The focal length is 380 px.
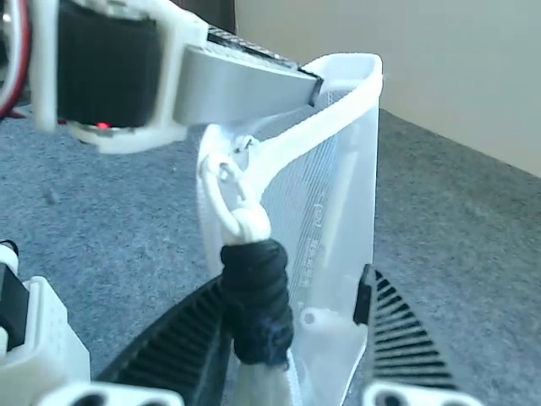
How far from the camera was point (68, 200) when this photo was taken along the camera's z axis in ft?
1.296

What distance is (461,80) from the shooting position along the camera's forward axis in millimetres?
497

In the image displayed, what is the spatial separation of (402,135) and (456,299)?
268 mm

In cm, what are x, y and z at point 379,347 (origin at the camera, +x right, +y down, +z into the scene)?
(2.3, 3.3, 8.9)

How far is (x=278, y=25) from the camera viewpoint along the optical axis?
2.285 feet

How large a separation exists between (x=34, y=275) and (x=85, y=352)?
0.119 metres

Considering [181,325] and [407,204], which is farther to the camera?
[407,204]

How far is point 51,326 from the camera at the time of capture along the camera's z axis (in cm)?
20.4

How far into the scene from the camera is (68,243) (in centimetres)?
35.4

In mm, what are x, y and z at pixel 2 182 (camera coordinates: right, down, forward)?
(-305, -23, 418)

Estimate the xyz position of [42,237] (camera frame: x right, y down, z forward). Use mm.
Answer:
(-223, 32, 358)

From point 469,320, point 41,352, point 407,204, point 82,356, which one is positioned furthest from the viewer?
point 407,204

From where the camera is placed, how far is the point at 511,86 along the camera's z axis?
0.455m

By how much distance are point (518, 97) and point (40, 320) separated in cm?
51.8

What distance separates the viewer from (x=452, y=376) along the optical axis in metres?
0.080

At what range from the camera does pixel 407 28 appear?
519 millimetres

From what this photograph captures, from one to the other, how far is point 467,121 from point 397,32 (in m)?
0.156

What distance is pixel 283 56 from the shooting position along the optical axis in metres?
0.719

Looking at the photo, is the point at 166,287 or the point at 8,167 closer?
the point at 166,287

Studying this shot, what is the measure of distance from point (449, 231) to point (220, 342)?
0.348 m

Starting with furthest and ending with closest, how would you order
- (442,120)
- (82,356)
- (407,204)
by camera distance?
1. (442,120)
2. (407,204)
3. (82,356)

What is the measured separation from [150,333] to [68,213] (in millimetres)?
340

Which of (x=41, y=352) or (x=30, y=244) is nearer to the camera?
(x=41, y=352)
